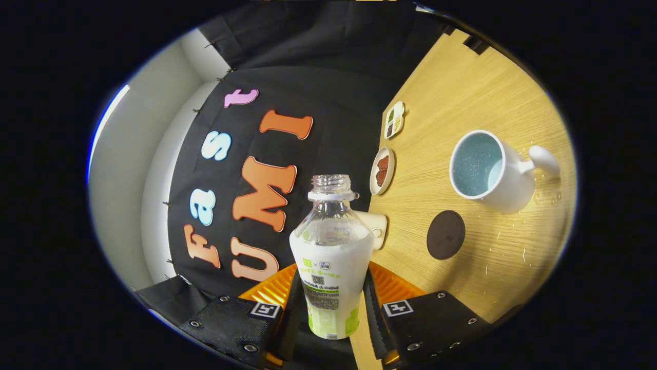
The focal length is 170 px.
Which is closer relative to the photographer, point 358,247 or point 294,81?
point 358,247

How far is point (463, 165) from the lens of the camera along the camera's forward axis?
134 millimetres

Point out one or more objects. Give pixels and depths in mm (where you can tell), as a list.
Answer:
- dark brown round coaster [445,234]: 220 mm
- cream plate [382,170]
- white cup [490,172]
- light wood-grain table [462,92]
- cream tray [394,119]: 567 mm
- clear bottle [332,252]

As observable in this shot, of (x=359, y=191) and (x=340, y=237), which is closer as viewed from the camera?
(x=340, y=237)

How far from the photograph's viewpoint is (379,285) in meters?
0.098

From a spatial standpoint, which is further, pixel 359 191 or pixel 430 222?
pixel 359 191

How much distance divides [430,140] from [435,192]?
15.2cm

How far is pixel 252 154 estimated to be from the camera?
2.540 ft

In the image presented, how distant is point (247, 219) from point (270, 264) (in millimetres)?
289

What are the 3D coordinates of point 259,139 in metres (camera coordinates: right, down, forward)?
(-0.384, -0.316, 0.782)

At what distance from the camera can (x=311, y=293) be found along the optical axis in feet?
0.347

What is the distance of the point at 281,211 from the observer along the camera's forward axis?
75.1cm

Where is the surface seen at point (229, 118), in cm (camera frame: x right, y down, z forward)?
(-64.5, -51.9, 80.0)

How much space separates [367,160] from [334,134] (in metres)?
0.217

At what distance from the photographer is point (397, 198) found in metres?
0.441

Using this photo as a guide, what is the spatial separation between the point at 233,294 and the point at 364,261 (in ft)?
3.591

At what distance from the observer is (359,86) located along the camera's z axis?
2.681 feet

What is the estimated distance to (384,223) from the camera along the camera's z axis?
1.448 ft
